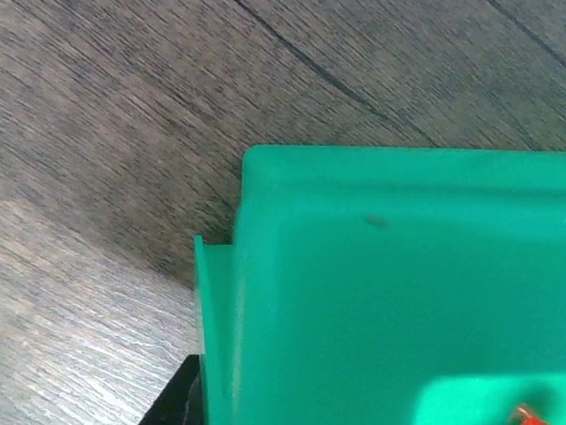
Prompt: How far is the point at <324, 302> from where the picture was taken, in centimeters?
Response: 4.8 cm

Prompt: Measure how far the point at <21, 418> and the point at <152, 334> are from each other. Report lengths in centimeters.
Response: 3.8 cm

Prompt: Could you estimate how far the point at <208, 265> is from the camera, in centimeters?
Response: 9.8 cm

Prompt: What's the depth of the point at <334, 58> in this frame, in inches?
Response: 3.9 in

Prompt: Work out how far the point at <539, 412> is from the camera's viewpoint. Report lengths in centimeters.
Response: 13.1 cm

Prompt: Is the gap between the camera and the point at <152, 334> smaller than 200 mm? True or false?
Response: true

